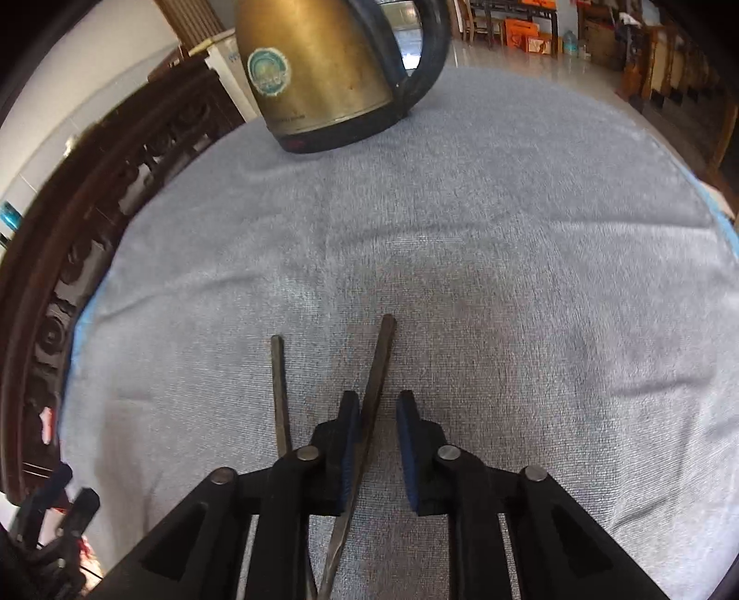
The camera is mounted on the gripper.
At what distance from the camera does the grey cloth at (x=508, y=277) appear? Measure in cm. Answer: 13.8 cm
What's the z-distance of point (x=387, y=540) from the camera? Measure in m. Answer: 0.102 m
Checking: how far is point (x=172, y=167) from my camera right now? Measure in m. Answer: 0.407 m
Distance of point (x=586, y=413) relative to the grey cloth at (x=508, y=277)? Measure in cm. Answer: 8.2 cm
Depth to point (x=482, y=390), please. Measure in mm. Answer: 120 mm
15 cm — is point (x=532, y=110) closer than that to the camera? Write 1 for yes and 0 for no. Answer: 0
